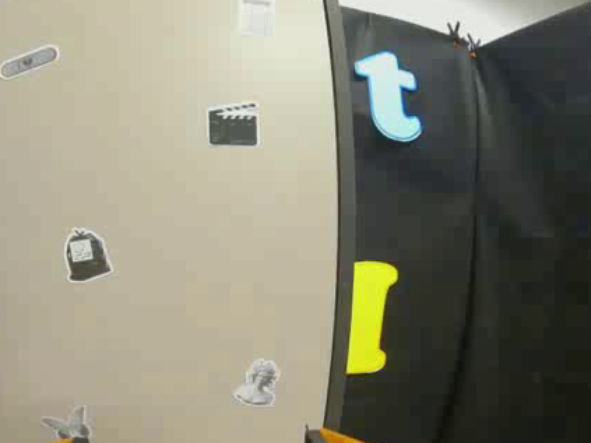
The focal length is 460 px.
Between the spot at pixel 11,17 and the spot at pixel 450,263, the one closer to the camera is the spot at pixel 11,17.
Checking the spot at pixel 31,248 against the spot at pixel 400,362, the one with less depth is the spot at pixel 31,248.
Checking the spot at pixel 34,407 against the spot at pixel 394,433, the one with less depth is the spot at pixel 34,407.
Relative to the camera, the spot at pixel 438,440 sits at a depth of 1179 mm.
